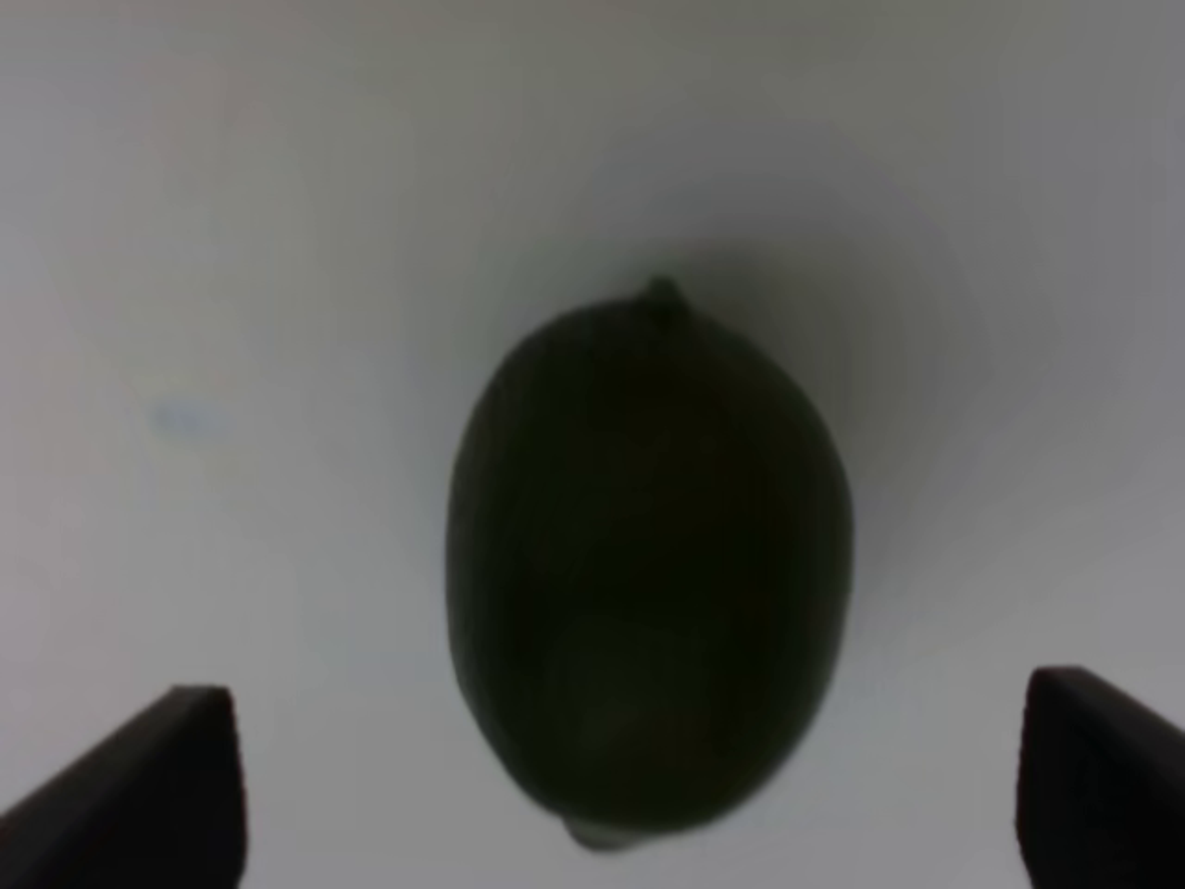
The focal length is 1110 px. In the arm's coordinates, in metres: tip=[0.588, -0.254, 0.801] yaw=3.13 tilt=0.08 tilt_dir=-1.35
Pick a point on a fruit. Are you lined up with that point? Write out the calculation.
Fruit: at (648, 576)
Where the gripper would land: (627, 628)
Error right in the image ≈ 0.003 m
Error up in the image ≈ 0.007 m
Image right, in the arm's axes = (cos(yaw), sin(yaw)) = (cos(3.13), sin(3.13)) = (-1.000, 0.012)
Image up, in the arm's axes = (-sin(yaw), cos(yaw)) = (-0.012, -1.000)
Move = error right × image right + error up × image up = 0.003 × (-1.000, 0.012) + 0.007 × (-0.012, -1.000) = (-0.003, -0.007) m
Target = tip + move = (0.588, -0.254) + (-0.003, -0.007) = (0.585, -0.261) m
Distance to move = √((-0.003)² + (-0.007)²) = 0.008 m
Lined up (within 0.02 m)? 0.008 < 0.02, so yes
